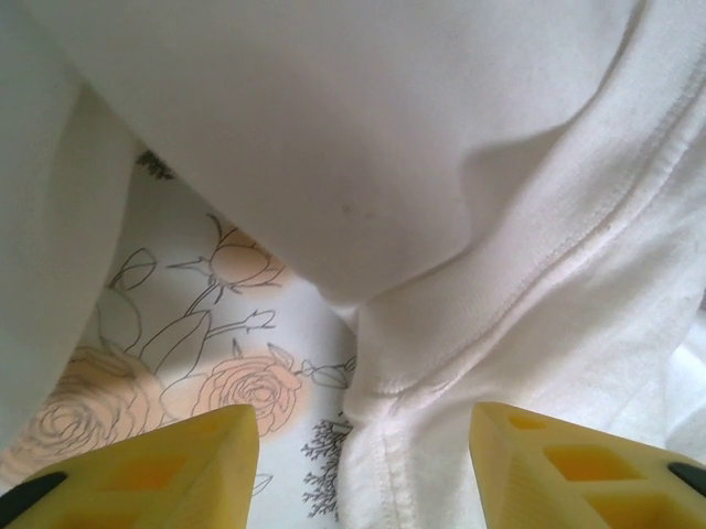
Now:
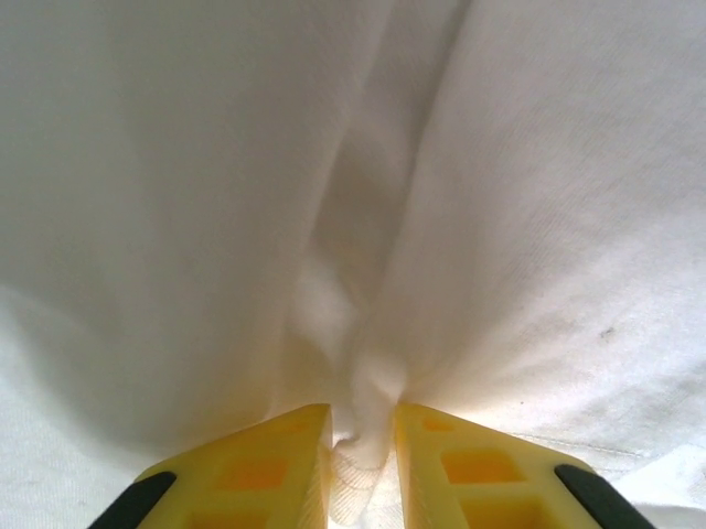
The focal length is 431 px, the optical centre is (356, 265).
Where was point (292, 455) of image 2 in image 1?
on the gripper
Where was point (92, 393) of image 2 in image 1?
out of view
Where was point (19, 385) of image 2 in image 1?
out of view
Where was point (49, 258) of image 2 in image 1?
out of view
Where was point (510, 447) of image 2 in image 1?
on the gripper
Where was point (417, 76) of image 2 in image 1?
out of view
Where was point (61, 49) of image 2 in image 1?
out of view
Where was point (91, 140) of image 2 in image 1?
out of view
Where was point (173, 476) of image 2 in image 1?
on the gripper
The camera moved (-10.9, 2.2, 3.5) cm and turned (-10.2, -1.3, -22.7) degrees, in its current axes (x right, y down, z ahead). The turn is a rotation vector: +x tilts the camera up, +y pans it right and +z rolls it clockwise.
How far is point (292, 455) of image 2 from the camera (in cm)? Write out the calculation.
Same point in image 1: it moves with the camera, so can't triangulate
Depth by eye ≈ 6.9 cm
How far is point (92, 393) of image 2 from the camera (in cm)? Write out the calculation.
Same point in image 1: out of view, so can't triangulate
Depth by eye ≈ 8.7 cm
